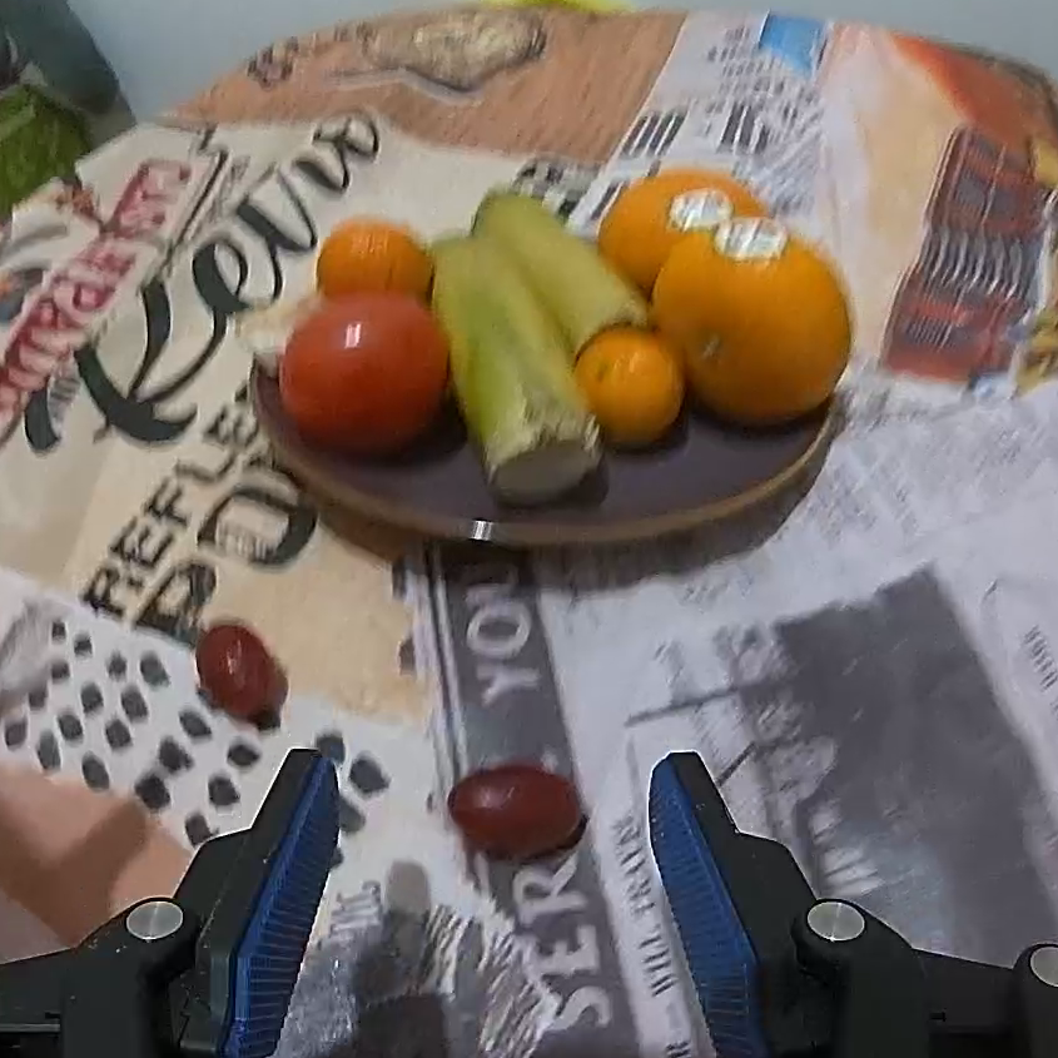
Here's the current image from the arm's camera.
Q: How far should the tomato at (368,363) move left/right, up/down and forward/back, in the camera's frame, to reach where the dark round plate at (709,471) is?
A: right: 94 millimetres, down: 27 millimetres, forward: 11 millimetres
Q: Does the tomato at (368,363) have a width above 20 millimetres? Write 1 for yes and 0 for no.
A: 1
